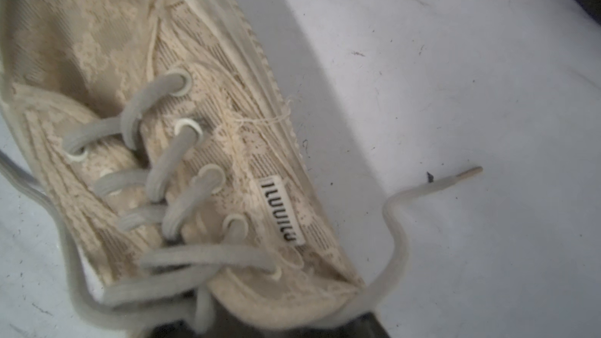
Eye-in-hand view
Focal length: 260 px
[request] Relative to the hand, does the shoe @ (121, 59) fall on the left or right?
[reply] Left
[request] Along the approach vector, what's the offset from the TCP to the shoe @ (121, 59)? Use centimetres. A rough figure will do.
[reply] About 4 centimetres
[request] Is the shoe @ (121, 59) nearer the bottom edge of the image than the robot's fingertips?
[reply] No
